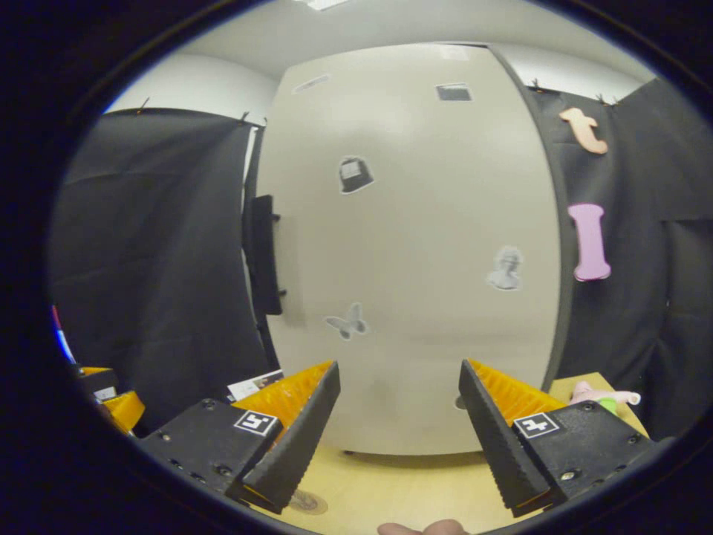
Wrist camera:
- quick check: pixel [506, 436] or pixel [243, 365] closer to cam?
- pixel [506, 436]
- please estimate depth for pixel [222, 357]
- 694 mm
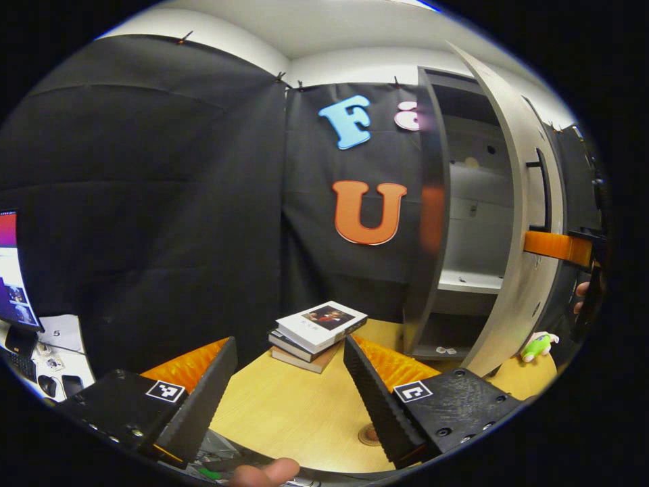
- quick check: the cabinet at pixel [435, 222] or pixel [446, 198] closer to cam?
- pixel [446, 198]
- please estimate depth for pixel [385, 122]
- 837 mm
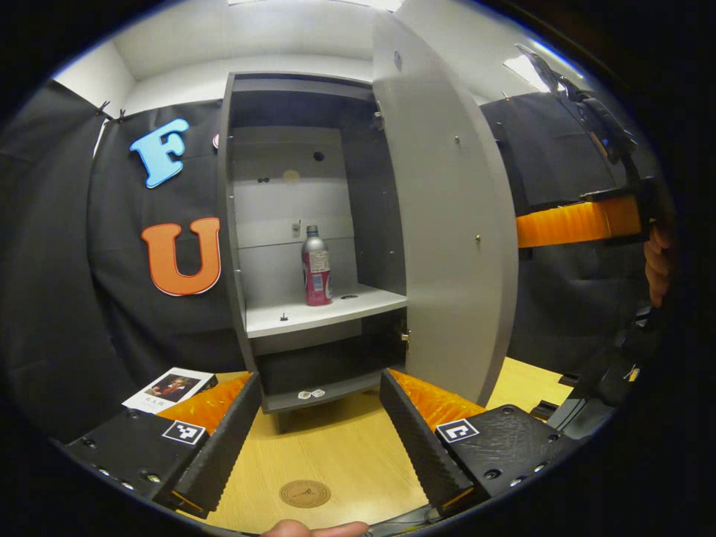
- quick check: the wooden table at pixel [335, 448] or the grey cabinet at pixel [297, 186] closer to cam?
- the wooden table
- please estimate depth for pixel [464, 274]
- 361 mm
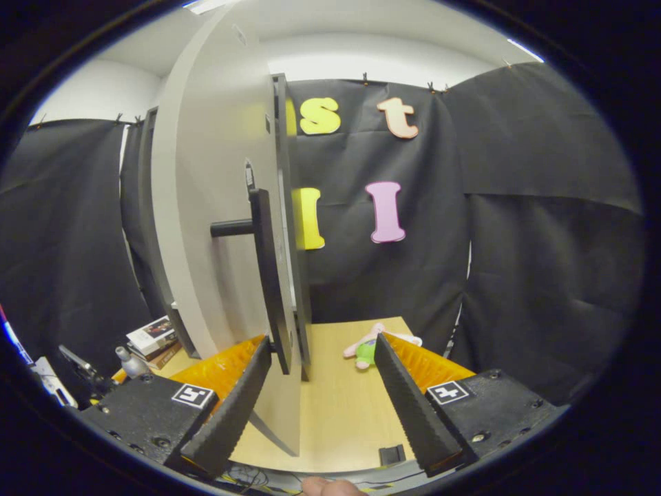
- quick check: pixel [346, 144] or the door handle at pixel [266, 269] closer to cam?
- the door handle at pixel [266, 269]
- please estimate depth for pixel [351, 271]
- 1008 mm
